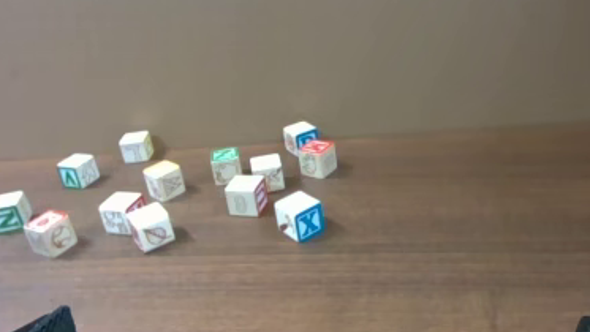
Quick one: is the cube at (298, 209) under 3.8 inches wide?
yes

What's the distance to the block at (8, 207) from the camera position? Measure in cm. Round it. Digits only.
51

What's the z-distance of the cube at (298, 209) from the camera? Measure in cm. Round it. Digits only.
45

